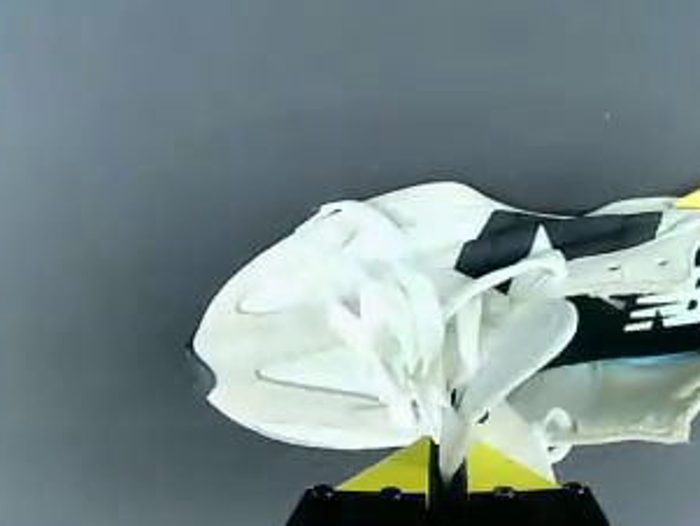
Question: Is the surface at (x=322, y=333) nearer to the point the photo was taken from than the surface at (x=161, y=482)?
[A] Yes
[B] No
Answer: [A]

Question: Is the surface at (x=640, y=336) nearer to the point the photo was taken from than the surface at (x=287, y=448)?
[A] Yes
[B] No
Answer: [A]

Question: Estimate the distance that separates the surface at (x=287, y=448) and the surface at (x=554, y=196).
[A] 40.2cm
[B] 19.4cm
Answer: [B]

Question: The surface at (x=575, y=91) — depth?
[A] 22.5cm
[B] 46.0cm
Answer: [A]

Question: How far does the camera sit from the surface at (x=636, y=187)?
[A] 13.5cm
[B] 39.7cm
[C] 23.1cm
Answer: [C]

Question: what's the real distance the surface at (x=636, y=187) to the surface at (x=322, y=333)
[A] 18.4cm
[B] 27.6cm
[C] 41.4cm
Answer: [A]

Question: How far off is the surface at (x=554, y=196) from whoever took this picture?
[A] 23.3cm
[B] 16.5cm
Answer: [A]

